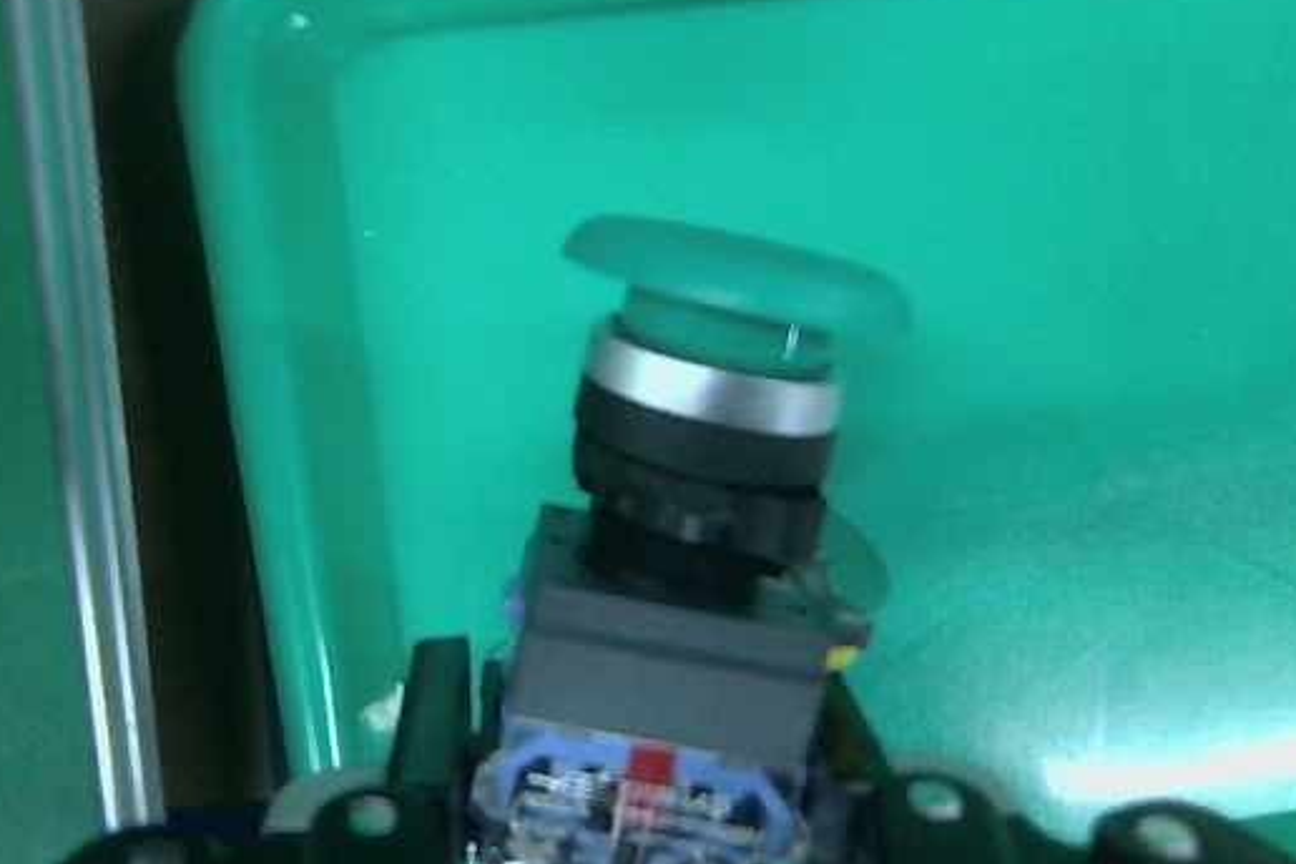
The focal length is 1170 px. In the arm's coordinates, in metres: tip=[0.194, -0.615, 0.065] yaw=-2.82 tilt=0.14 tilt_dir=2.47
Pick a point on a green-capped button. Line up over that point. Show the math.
Green-capped button: pixel (727, 410)
Going straight down, the gripper lands at: (564, 504)
Gap right in the picture ≈ 0.008 m
Gap up in the picture ≈ 0.051 m
Picture right, in the arm's axes = (cos(yaw), sin(yaw)) = (cos(-2.82), sin(-2.82)) = (-0.949, -0.316)
Picture up, in the arm's axes = (-sin(yaw), cos(yaw)) = (0.316, -0.949)
Move = gap right * picture right + gap up * picture up = 0.008 * (-0.949, -0.316) + 0.051 * (0.316, -0.949) = (0.009, -0.051) m
New position = tip + move = (0.194, -0.615) + (0.009, -0.051) = (0.203, -0.666) m
Length of the move = sqrt(0.009^2 + (-0.051)^2) = 0.052 m
Lined up before the move (within 0.02 m)? 0.052 >= 0.02, so no
